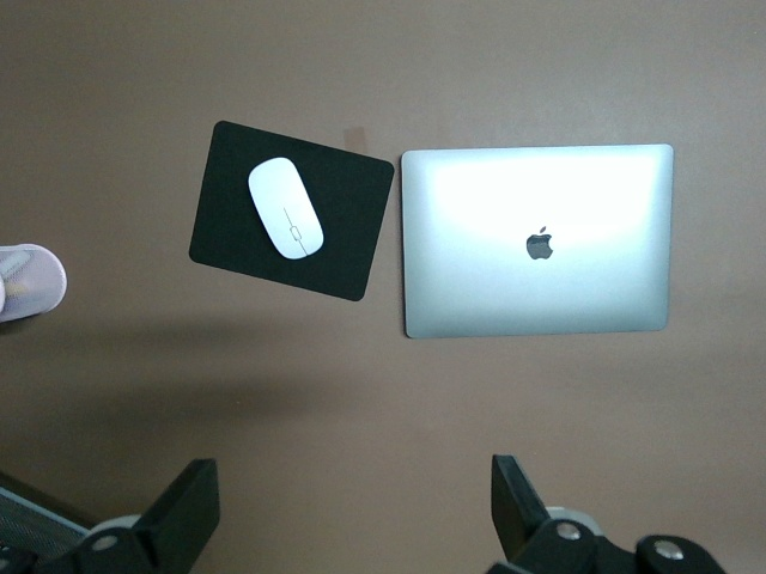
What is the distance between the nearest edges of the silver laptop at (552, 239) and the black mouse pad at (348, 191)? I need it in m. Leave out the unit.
0.011

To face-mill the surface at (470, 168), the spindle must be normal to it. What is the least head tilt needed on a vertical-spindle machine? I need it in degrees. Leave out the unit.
1

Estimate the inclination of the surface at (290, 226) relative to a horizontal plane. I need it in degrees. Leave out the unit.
8

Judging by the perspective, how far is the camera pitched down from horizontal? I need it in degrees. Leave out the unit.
84

